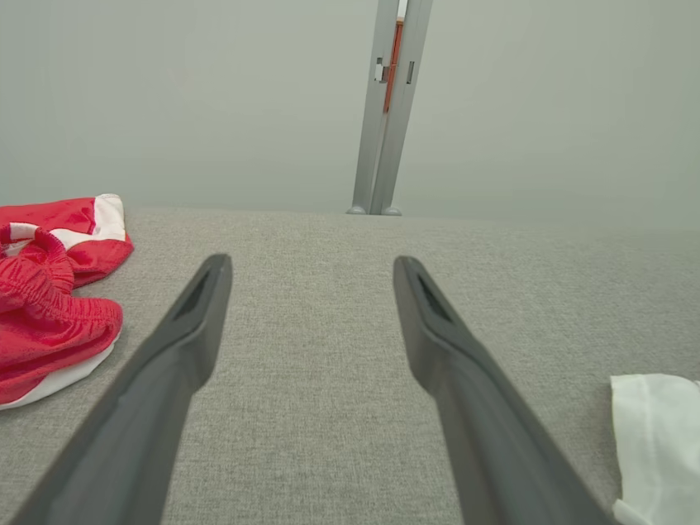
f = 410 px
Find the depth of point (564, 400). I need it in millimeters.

approx. 256 millimeters

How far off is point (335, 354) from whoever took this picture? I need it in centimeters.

approx. 25.9 centimeters

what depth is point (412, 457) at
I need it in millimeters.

approx. 212 millimeters

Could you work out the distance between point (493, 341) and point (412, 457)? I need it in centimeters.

approx. 11.1 centimeters

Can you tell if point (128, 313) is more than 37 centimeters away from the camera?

no

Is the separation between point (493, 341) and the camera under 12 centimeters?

no

